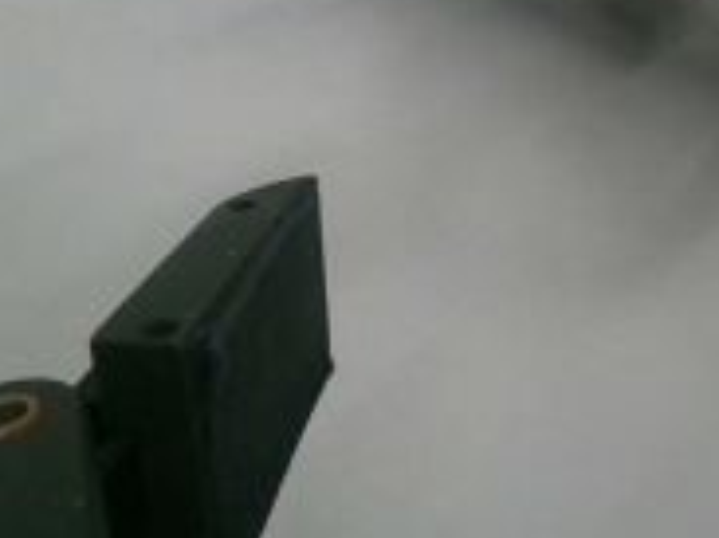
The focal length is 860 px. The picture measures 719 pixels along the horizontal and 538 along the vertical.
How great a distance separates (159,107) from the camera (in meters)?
0.198

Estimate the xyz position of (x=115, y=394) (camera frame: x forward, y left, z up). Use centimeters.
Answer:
(7.5, 1.9, -1.0)

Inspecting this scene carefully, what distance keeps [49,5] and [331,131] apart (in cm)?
6.7

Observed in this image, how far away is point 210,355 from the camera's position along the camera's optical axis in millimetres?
73

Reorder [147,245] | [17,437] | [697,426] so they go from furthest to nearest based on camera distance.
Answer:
[697,426] > [147,245] > [17,437]

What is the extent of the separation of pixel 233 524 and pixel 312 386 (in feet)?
0.078

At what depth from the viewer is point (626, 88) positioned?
254mm

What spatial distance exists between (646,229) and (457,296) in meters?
0.067

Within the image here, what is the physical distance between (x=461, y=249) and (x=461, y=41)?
2.61 inches

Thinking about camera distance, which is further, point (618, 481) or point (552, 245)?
point (552, 245)

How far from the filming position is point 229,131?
0.661ft

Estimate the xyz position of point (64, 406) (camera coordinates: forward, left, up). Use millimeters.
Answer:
(75, 23, -11)

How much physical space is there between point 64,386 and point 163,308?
0.035 feet

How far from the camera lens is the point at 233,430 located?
0.079 m

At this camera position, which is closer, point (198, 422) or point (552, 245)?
point (198, 422)

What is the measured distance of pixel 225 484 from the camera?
0.253 feet

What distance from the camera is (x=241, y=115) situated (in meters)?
0.204

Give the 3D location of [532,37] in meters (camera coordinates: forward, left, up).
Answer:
(0.248, -0.052, 0.069)

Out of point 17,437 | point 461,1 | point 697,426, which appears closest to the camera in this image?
point 17,437

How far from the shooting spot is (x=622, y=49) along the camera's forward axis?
0.260m

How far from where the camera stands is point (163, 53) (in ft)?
0.668

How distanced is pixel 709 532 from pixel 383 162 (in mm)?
121

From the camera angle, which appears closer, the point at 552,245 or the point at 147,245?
the point at 147,245
